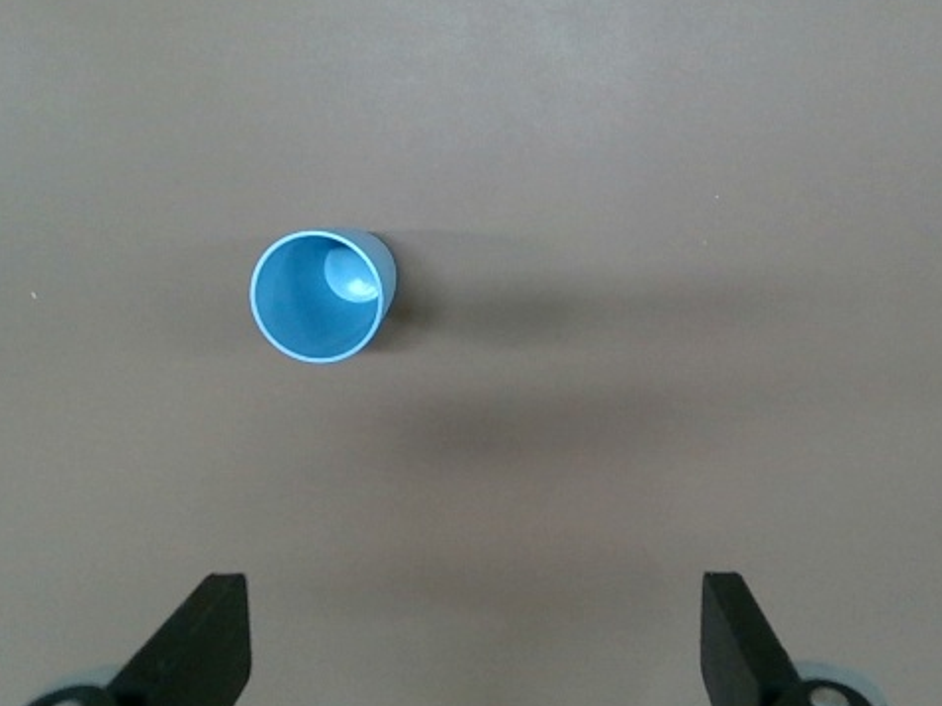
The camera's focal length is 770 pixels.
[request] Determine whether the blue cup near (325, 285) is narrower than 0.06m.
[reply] no
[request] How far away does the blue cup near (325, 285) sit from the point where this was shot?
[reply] 54.6cm
